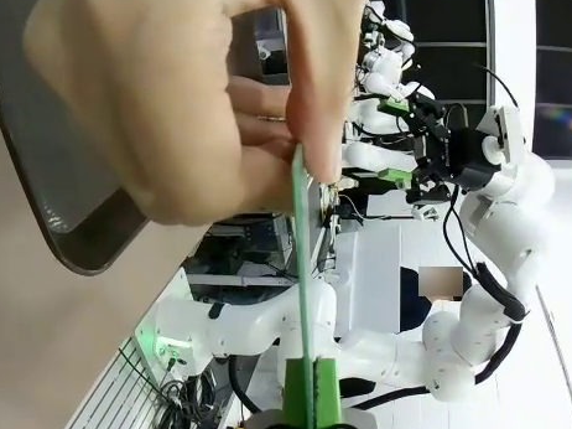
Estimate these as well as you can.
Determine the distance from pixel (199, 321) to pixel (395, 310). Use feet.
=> 4
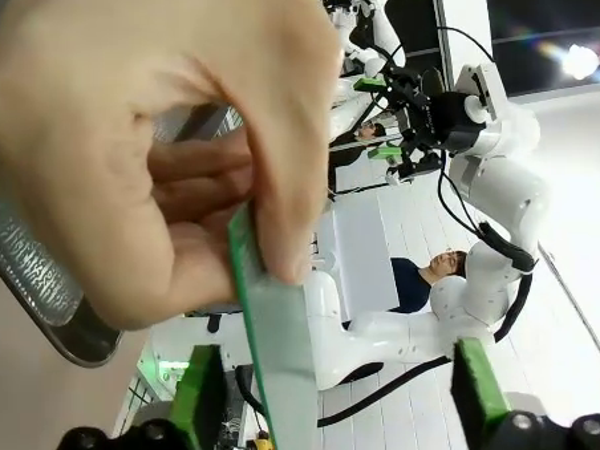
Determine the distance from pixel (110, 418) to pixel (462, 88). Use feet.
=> 2
